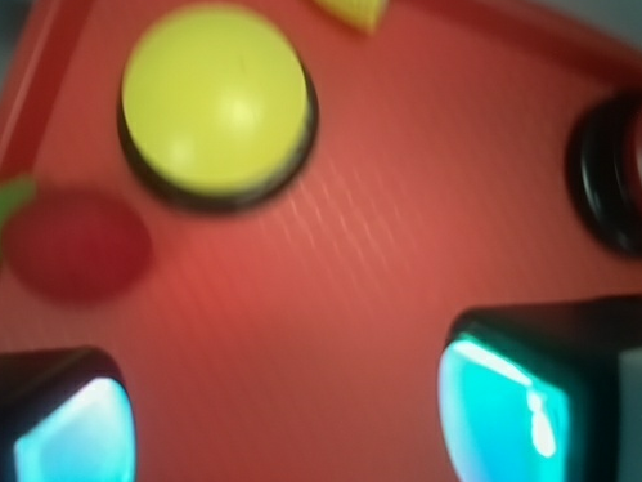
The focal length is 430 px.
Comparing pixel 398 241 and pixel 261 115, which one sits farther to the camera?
pixel 398 241

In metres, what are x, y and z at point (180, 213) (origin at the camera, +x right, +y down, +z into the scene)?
(-0.061, -0.012, 0.182)

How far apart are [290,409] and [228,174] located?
105 millimetres

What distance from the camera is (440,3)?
0.201 m

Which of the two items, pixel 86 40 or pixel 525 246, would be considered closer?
pixel 86 40

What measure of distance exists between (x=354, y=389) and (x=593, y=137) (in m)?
0.166

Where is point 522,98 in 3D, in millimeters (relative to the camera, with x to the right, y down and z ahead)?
(102, -71, 213)

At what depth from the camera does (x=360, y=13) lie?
0.182 metres

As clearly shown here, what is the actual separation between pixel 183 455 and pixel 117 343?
0.182 feet

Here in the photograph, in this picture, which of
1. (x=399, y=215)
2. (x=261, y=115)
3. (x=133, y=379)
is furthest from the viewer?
(x=399, y=215)

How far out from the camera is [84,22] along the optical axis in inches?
7.03

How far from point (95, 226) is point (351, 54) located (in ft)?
0.453

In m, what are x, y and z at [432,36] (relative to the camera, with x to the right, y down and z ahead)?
(0.056, -0.101, 0.207)

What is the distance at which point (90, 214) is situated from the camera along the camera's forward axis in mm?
146

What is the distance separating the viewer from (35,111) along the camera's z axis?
167 mm

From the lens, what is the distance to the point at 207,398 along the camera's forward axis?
0.594 feet

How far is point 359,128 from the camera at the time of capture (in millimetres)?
198

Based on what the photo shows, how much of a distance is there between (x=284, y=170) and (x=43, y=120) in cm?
11.0

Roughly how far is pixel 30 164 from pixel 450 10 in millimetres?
209

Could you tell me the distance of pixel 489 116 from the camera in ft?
0.687

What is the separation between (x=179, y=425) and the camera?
0.585 feet

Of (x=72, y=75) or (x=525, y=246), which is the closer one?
(x=72, y=75)

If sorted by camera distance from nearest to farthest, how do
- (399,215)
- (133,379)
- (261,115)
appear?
(261,115) < (133,379) < (399,215)
